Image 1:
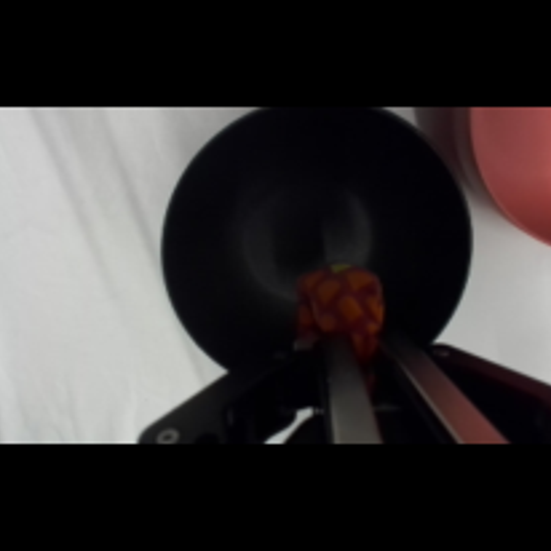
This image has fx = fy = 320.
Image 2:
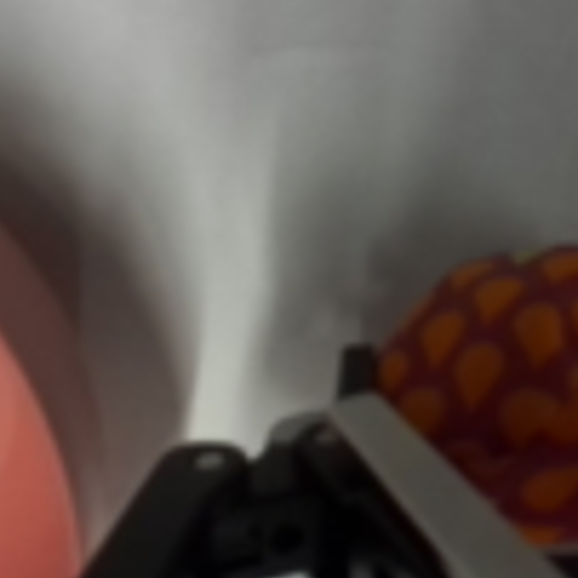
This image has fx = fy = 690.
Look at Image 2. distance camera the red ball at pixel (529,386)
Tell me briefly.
11.6 centimetres from the camera.
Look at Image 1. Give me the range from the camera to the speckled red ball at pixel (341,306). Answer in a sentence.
That's 12.3 centimetres.
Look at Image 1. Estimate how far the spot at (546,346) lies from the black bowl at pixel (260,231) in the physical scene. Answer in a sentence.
It's about 24.6 centimetres.
